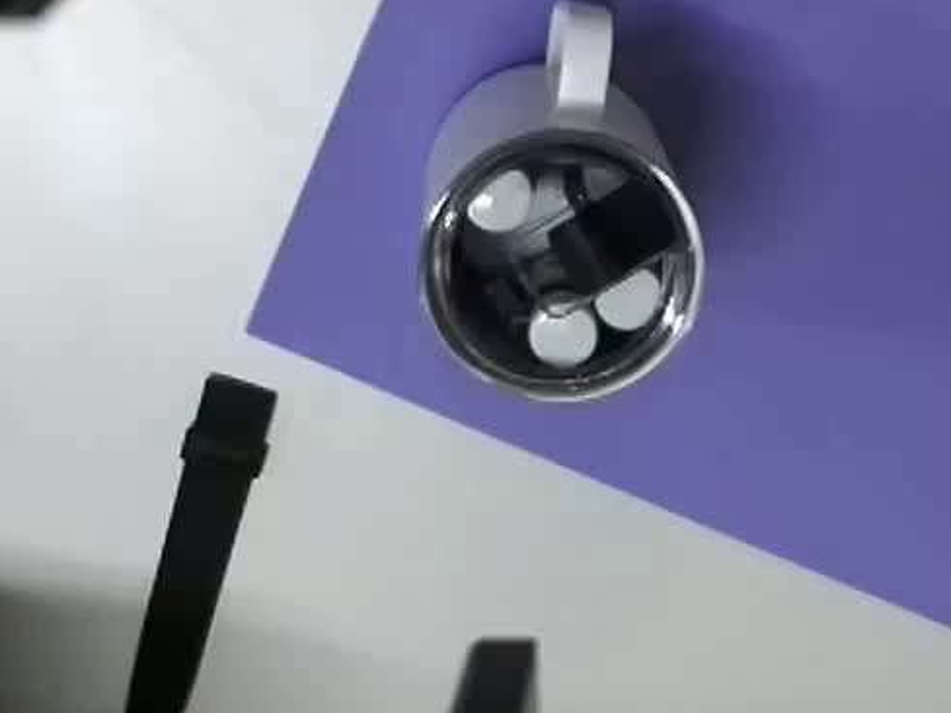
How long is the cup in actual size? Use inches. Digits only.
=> 4.4
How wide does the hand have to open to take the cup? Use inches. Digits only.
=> 3.1
